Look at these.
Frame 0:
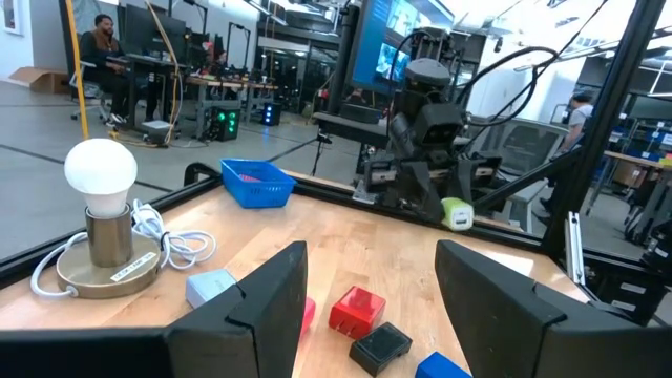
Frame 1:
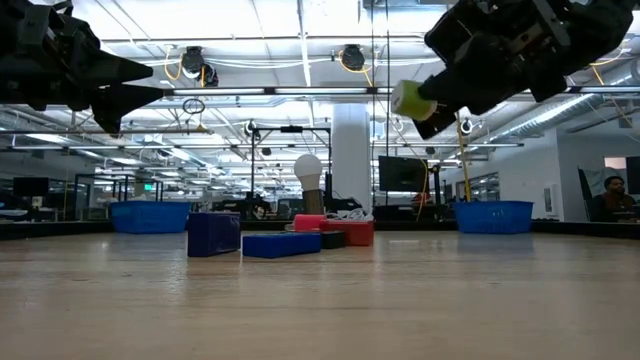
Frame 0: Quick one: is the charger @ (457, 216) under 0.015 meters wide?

No.

